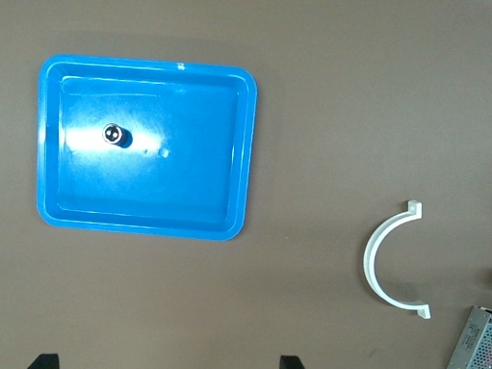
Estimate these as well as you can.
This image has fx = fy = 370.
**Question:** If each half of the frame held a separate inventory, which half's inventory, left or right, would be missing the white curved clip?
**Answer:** left

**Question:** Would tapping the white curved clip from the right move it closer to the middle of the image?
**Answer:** yes

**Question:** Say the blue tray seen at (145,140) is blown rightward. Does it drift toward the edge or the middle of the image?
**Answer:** the middle

